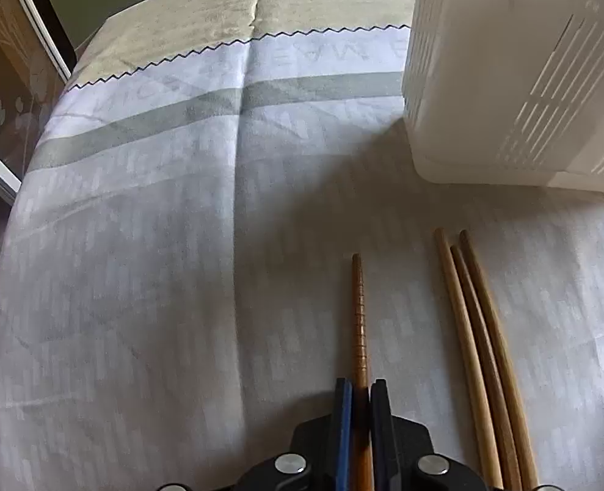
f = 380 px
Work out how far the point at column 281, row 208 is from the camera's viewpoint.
It's roughly 15.8 centimetres from the lens.

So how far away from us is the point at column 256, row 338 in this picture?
It's 13.5 centimetres away.

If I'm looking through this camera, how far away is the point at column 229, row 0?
I'd estimate 25.4 centimetres.

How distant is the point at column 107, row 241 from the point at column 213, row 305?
That's roughly 6.6 centimetres.

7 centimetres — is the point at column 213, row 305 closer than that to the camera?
no

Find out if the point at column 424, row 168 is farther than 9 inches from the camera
no

